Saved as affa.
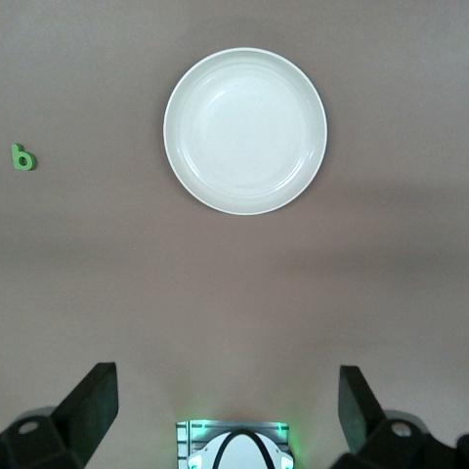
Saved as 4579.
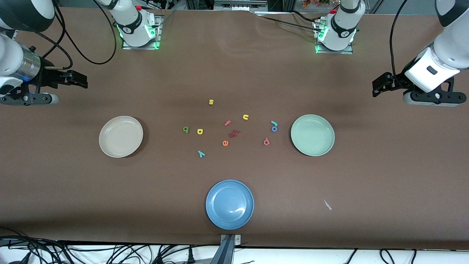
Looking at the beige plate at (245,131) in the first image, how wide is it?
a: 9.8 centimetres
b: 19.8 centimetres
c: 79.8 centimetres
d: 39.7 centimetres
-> b
